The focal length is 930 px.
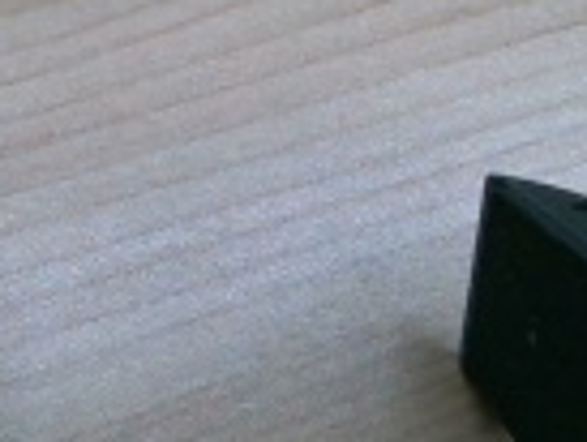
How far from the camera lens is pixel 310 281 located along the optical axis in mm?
118

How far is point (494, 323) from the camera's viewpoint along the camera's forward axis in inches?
3.80

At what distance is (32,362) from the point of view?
106 mm

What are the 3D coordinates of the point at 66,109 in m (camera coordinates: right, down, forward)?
(-0.031, -0.015, 0.122)

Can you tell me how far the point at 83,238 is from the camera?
0.375 ft

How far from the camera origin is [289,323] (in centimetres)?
11.5

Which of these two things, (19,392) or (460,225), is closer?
(19,392)

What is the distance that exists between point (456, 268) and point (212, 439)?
0.038 meters

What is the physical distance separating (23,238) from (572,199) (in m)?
0.062

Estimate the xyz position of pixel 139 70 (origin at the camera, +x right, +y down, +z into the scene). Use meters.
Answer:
(-0.021, -0.021, 0.127)

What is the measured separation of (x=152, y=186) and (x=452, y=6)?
0.053 m

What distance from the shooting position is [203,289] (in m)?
0.115

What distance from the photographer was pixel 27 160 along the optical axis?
0.385 ft

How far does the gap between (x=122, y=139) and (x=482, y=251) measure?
0.049m

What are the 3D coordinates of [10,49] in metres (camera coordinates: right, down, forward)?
(-0.039, -0.024, 0.124)

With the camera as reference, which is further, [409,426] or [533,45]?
[533,45]

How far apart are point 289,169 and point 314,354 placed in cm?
2.5

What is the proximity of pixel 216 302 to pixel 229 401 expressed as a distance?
0.012m

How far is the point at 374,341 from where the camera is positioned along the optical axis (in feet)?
0.380

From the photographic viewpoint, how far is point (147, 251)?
0.115 meters
